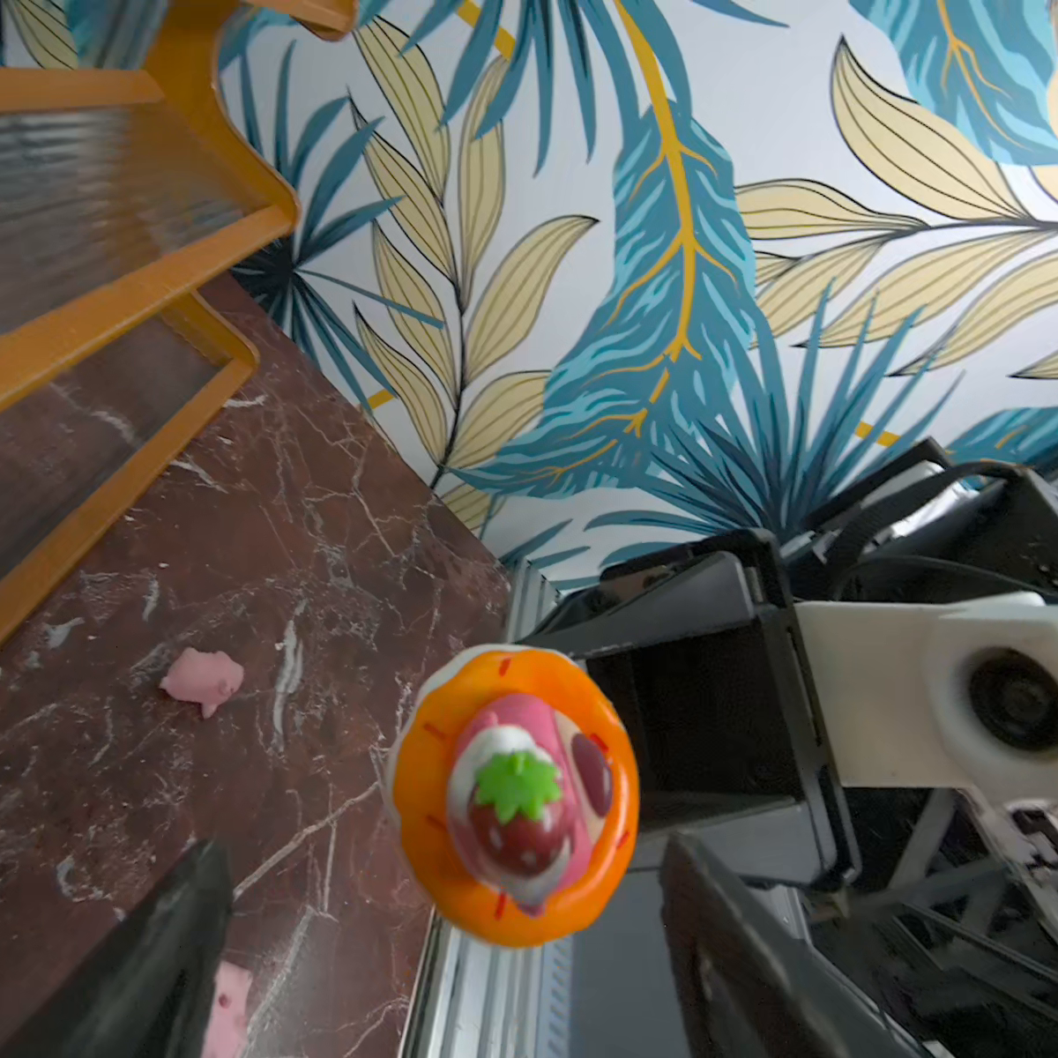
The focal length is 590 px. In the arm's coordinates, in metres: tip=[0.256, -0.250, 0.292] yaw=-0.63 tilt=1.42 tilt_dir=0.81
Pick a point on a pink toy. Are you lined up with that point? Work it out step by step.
Pink toy: pixel (206, 677)
Spot straight below the gripper: below the image
Gap right in the image ≈ 0.022 m
Gap up in the image ≈ 0.193 m
Image right, in the arm's axes = (cos(yaw), sin(yaw)) = (cos(-0.63), sin(-0.63)) = (0.808, -0.589)
Image up, in the arm's axes = (-sin(yaw), cos(yaw)) = (0.589, 0.808)
Move = gap right × image right + gap up × image up = 0.022 × (0.808, -0.589) + 0.193 × (0.589, 0.808) = (0.131, 0.143) m
Target = tip + move = (0.256, -0.250) + (0.131, 0.143) = (0.387, -0.107) m
Length of the move = √(0.131² + 0.143²) = 0.194 m
Lined up (within 0.02 m)? 0.194 ≥ 0.02, so no
